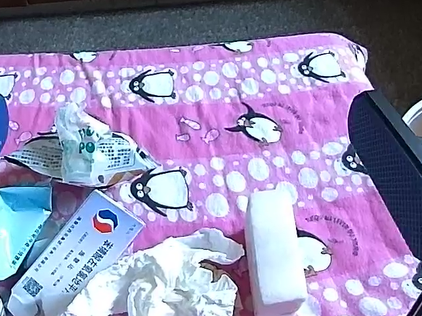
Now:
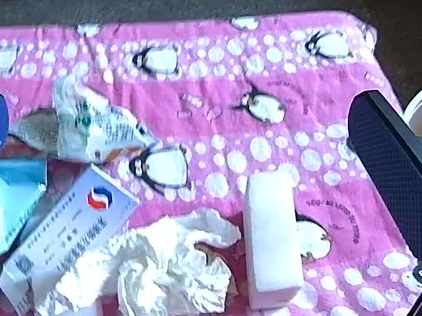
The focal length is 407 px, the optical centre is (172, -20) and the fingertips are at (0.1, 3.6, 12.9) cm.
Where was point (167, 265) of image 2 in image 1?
[175, 283]
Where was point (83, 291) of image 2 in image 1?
[94, 310]
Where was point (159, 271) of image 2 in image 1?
[168, 289]
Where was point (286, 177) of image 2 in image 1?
[285, 195]
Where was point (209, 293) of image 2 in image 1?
[217, 308]
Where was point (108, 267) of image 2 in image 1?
[117, 287]
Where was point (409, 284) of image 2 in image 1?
[409, 292]
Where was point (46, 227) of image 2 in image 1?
[52, 250]
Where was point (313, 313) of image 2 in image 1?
out of view
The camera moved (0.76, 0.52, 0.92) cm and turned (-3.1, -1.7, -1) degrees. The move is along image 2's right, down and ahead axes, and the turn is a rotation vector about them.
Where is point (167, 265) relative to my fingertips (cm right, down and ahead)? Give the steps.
Match in image 1: (175, 283)
Lens distortion: large, but it mostly cancels out here
With the camera's turn undone = (175, 283) rotated by (3.1, 1.7, 1) degrees = (182, 250)
Shift in x = 182 - 167 = 15 px
Pixels from centre = 182 - 172 = 10 px
Depth = (focal length * move right - pixels from centre * move ahead) / shift = (407 * 0.76 - 10 * 0.92) / 15 = (309.32 - 9.2) / 15 = 300.12 / 15 = 20.0 cm
Right of the camera ≈ -0.3 cm
Down from the camera ≈ 17.1 cm
From the fingertips = (right, down, depth) - fingertips = (-0.3, 17.1, 20.0) - (0.1, 3.6, 12.9) = (-0.4, 13.5, 7.1) cm
Would the fingertips close on that exact spot? no
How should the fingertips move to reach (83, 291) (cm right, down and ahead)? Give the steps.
Match in image 1: (94, 310)
Lens distortion: large, but it mostly cancels out here
With the camera's turn undone = (94, 310) rotated by (3.1, 1.7, 1) degrees = (104, 272)
Shift in x = 104 - 83 = 21 px
Pixels from centre = 104 - 172 = -68 px
Depth = (focal length * move right - pixels from centre * move ahead) / shift = (407 * 0.76 - (-68) * 0.92) / 21 = (309.32 - (-62.56)) / 21 = 371.88 / 21 = 17.7 cm
Right of the camera ≈ -5.1 cm
Down from the camera ≈ 17.7 cm
From the fingertips = (right, down, depth) - fingertips = (-5.1, 17.7, 17.7) - (0.1, 3.6, 12.9) = (-5.2, 14.1, 4.8) cm
Would the fingertips close on that exact spot? no
